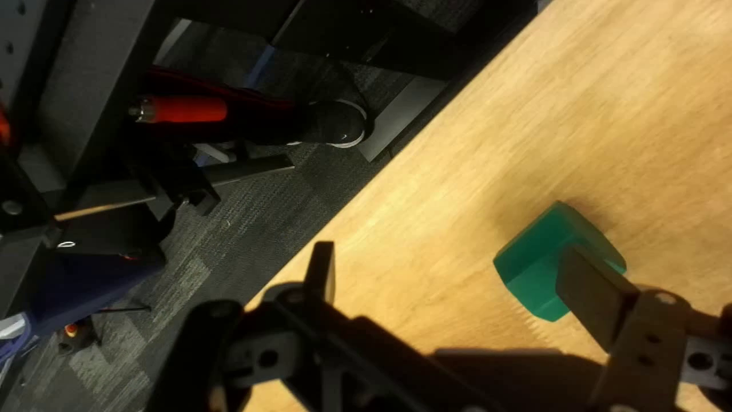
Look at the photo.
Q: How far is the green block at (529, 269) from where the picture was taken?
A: ~170 mm
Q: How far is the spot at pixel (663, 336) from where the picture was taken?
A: ~92 mm
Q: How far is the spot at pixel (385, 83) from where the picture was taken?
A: ~1010 mm
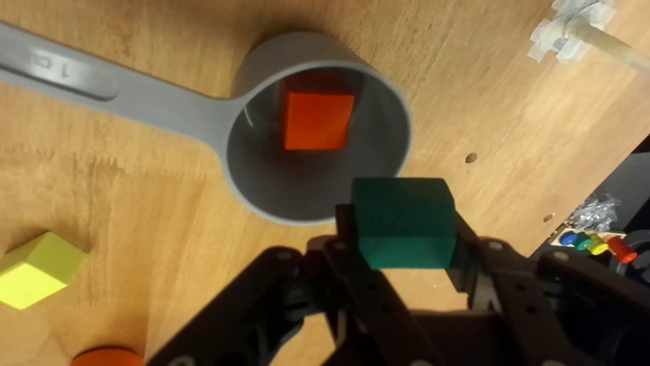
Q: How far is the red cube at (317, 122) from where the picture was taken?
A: ~181 mm
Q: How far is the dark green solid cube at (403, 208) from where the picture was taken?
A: ~145 mm
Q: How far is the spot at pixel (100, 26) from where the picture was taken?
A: ~165 mm
